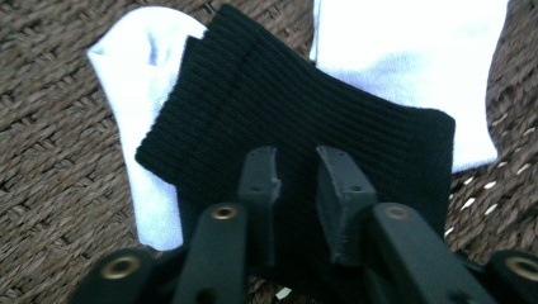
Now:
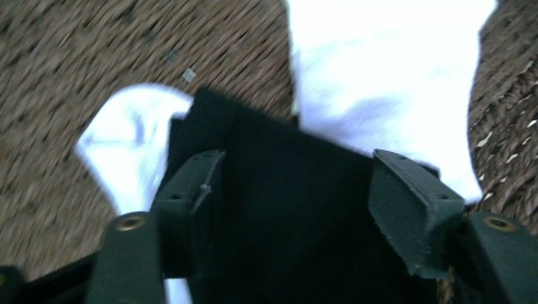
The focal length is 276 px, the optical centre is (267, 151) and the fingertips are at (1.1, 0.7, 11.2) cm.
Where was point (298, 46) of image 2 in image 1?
out of view
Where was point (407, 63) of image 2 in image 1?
[431, 17]
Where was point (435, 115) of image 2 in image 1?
[454, 76]
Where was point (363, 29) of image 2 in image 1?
out of view
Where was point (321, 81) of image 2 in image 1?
[341, 28]
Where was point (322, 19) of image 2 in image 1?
out of view
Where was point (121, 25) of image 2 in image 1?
out of view
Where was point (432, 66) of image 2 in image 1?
[455, 23]
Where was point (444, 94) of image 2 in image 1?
[465, 54]
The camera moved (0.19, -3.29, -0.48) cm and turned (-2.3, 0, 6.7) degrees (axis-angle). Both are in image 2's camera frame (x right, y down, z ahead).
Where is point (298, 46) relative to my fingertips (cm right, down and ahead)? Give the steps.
In image 1: out of view, so can't triangulate
Depth by eye: about 12.0 cm
Right of the camera = (x - centre x) * depth / focal length = (298 - 267) * 12.0 / 276 = 1.3 cm
Down from the camera = (y - centre y) * depth / focal length = (46 - 151) * 12.0 / 276 = -4.6 cm
From the fingertips = (right, down, depth) - fingertips = (1.3, -4.6, 12.0) - (1.1, 0.7, 11.2) = (0.2, -5.3, 0.8) cm
Is that point where the fingertips would close? no
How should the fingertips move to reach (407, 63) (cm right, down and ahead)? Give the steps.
In image 1: (431, 17)
Lens distortion: small
Without the rotation = (431, 17) rotated by (2.3, 0, -6.7) degrees = (417, -16)
Parallax in y = -16 - 63 = -79 px
Pixels from centre = -16 - 151 = -167 px
Depth = (focal length * move down - pixels from centre * move ahead) / parallax = (276 * (-3.29) - (-167) * (-0.48)) / (-79) = (-908.04 - 80.16) / (-79) = -988.2 / (-79) = 12.5 cm
Right of the camera = (x - centre x) * depth / focal length = (407 - 267) * 12.5 / 276 = 6.3 cm
Down from the camera = (y - centre y) * depth / focal length = (63 - 151) * 12.5 / 276 = -4.0 cm
From the fingertips = (right, down, depth) - fingertips = (6.3, -4.0, 12.5) - (1.1, 0.7, 11.2) = (5.2, -4.7, 1.3) cm
Is that point where the fingertips would close? no
